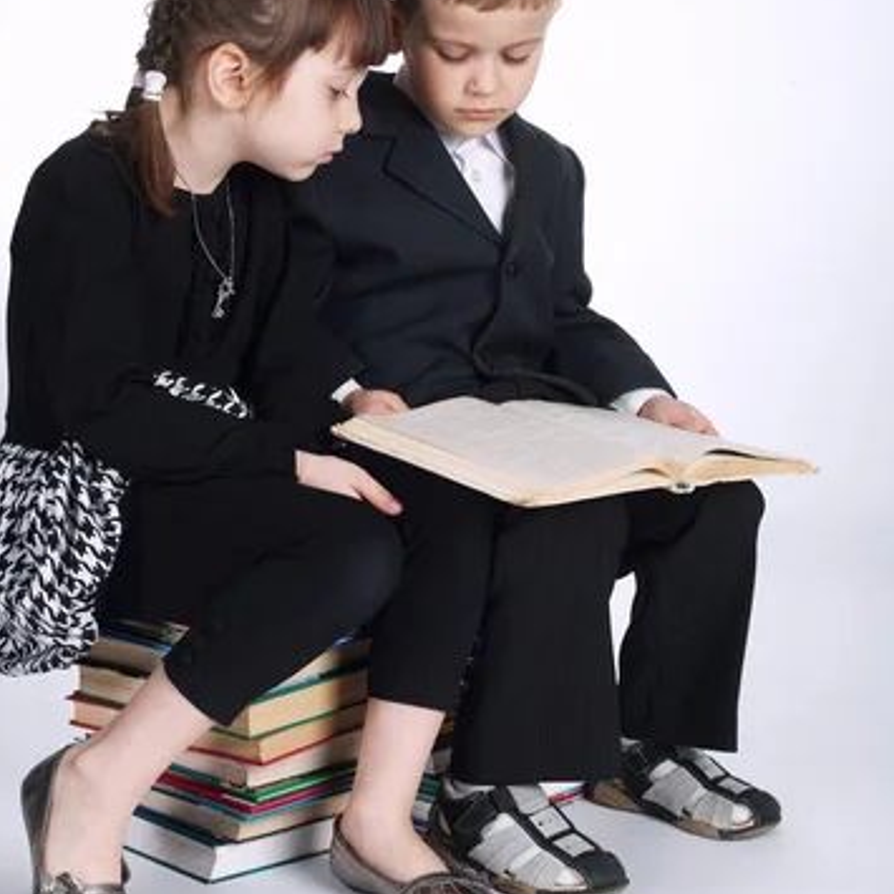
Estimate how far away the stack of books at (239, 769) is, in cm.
252.0
